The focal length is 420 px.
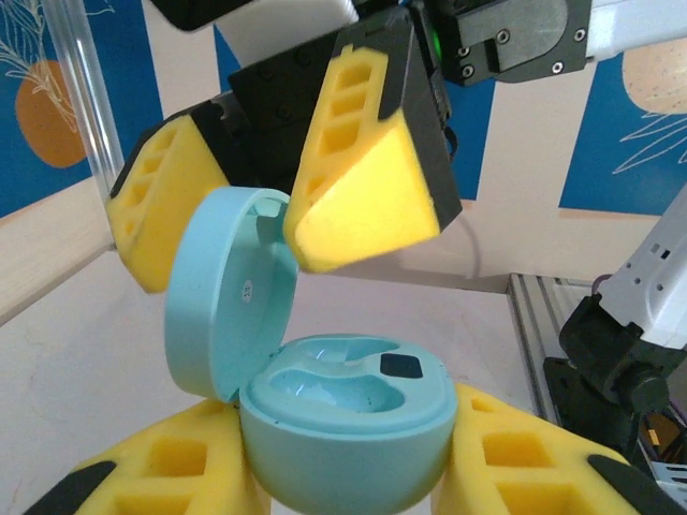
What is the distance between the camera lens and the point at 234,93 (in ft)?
0.516

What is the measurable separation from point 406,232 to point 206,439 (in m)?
0.063

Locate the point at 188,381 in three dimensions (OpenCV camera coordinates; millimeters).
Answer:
(-25, 20, 67)

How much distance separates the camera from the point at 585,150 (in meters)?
0.602

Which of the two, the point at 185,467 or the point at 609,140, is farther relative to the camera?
the point at 609,140

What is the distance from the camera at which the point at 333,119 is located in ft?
0.344

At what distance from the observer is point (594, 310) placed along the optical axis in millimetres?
383

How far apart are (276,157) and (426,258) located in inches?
23.38

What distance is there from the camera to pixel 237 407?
7.7 cm

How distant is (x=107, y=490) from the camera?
55 mm

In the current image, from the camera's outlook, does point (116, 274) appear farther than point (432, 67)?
Yes

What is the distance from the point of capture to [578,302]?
0.643 m

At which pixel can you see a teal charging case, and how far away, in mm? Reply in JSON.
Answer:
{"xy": [344, 429], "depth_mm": 59}

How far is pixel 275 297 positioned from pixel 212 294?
3.3 centimetres

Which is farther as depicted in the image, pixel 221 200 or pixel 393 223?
pixel 393 223

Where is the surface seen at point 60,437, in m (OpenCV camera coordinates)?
(-0.292, 0.186, 0.430)

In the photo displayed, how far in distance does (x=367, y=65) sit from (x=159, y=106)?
0.706 metres

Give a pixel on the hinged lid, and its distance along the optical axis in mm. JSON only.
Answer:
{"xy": [228, 290], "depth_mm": 68}

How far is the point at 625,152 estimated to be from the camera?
23.35 inches
